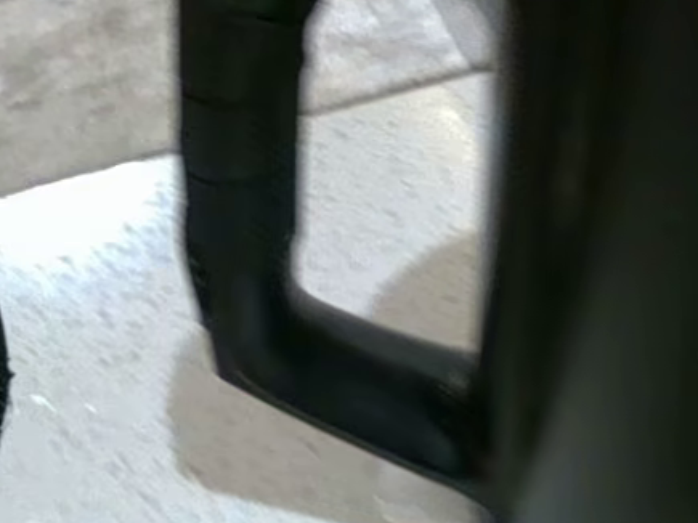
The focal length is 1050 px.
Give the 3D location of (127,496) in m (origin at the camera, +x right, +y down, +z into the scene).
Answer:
(-0.062, 0.066, 0.281)

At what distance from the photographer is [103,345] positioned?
0.324m

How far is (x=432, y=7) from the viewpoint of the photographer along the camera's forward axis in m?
2.109

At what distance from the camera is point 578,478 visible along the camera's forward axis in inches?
7.05

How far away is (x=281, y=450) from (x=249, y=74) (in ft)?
0.513

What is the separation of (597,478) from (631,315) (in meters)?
0.038

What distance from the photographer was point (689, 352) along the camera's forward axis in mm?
145

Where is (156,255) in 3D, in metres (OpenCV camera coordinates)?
(-0.066, -0.001, 0.353)

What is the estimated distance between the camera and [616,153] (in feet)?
0.453

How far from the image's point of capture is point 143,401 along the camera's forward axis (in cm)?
30.6

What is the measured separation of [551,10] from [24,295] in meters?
0.251

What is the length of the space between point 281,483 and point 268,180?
132 mm

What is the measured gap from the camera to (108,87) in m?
2.013

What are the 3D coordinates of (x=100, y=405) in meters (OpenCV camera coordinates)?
(-0.076, 0.044, 0.306)

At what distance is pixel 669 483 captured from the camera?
162 mm

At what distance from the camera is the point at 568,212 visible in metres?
0.152
